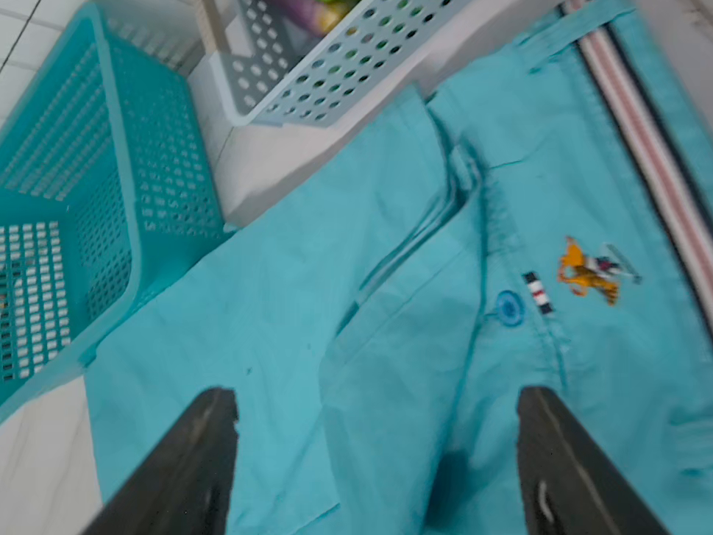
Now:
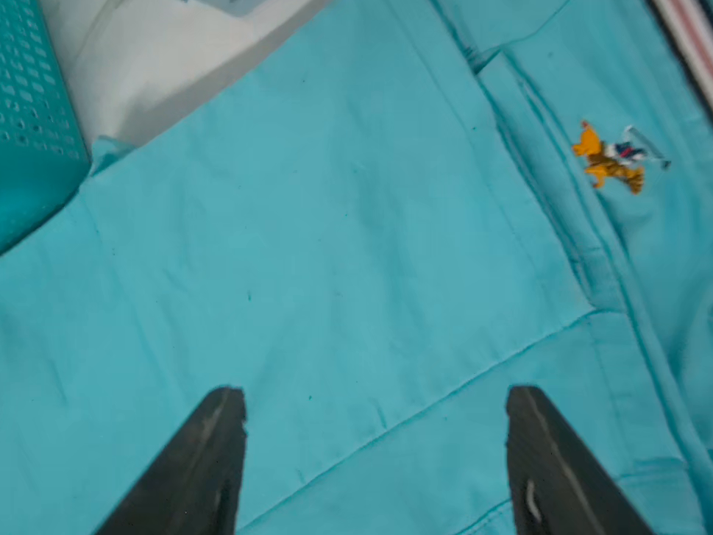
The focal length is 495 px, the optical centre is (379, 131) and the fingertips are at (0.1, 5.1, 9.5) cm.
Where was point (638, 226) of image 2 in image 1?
[613, 334]
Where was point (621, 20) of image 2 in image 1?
[596, 147]
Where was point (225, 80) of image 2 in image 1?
[299, 179]
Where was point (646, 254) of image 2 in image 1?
[620, 360]
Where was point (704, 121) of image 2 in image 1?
[665, 242]
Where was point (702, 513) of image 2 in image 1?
out of view
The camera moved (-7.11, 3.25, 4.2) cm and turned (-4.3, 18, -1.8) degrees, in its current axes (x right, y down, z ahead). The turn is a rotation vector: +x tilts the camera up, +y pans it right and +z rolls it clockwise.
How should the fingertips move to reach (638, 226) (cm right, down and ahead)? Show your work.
Match in image 1: (613, 334)
Lens distortion: small
With the camera's turn undone = (613, 334) rotated by (4.3, -18, 1.8) degrees = (434, 281)
Shift in x = 434 - 638 = -204 px
Pixels from centre = 434 - 379 = 55 px
Depth = (focal length · move right - pixels from centre · move ahead) / shift = (495 · (-7.11) - 55 · 4.2) / (-204) = (-3519.45 - 231) / (-204) = -3750.45 / (-204) = 18.4 cm
Right of the camera ≈ 9.6 cm
Down from the camera ≈ 3.3 cm
Offset = (right, down, depth) - fingertips = (9.6, 3.3, 18.4) - (0.1, 5.1, 9.5) = (9.5, -1.8, 8.9) cm
Between the fingers? no
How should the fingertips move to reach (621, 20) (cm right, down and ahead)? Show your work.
Match in image 1: (596, 147)
Lens distortion: small
With the camera's turn undone = (596, 147) rotated by (4.3, -18, 1.8) degrees = (428, 114)
Shift in x = 428 - 621 = -193 px
Pixels from centre = 428 - 379 = 49 px
Depth = (focal length · move right - pixels from centre · move ahead) / shift = (495 · (-7.11) - 49 · 4.2) / (-193) = (-3519.45 - 205.8) / (-193) = -3725.25 / (-193) = 19.3 cm
Right of the camera ≈ 9.5 cm
Down from the camera ≈ -4.1 cm
Offset = (right, down, depth) - fingertips = (9.5, -4.1, 19.3) - (0.1, 5.1, 9.5) = (9.4, -9.2, 9.8) cm
Between the fingers? no
